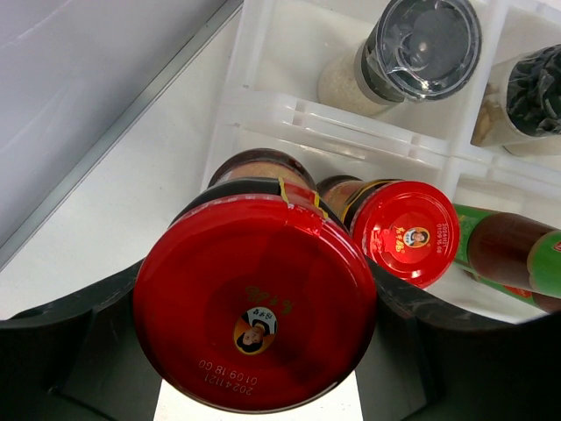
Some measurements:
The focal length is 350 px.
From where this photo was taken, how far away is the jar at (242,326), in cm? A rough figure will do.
9cm
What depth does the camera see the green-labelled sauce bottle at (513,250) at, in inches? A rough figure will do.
9in
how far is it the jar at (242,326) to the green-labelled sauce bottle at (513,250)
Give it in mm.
211mm
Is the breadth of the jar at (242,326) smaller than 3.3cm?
no
